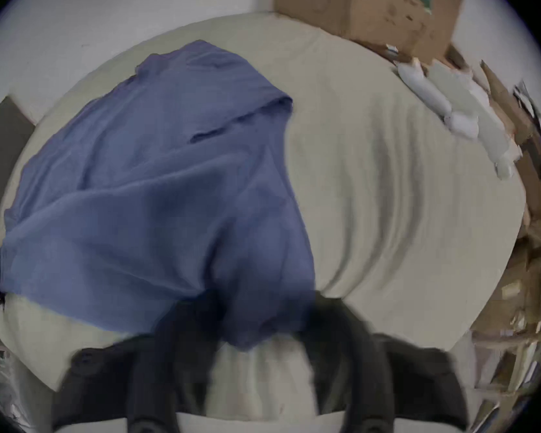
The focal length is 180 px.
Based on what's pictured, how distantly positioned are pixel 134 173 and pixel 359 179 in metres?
0.197

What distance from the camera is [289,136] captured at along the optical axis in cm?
14.9

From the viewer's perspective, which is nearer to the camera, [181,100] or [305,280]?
[305,280]

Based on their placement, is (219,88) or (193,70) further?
(193,70)

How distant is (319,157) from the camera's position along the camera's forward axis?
142 mm

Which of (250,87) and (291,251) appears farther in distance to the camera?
(250,87)

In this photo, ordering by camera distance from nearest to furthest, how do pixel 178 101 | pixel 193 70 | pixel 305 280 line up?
pixel 305 280 → pixel 178 101 → pixel 193 70

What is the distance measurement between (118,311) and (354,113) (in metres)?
0.302

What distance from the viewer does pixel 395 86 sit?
0.216 m

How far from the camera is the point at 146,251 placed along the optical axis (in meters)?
0.120

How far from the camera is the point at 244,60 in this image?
205 millimetres

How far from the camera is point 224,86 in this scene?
0.176 metres

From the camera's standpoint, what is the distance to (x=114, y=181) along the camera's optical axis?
135mm

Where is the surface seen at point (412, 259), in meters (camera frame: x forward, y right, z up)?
(0.114, 0.112, -0.033)

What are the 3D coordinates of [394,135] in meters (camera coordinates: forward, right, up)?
(0.161, 0.138, 0.088)

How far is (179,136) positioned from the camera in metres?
0.150

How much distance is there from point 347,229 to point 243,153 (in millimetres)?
99

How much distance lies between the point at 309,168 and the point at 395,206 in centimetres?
7.8

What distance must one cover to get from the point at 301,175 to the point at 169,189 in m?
0.103

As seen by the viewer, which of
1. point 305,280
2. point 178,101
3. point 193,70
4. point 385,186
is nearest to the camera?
point 305,280

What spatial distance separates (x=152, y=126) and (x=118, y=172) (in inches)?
2.44

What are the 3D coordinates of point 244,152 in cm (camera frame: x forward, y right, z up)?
(14.3, -2.1, 5.2)

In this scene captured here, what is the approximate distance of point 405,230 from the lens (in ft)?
0.402
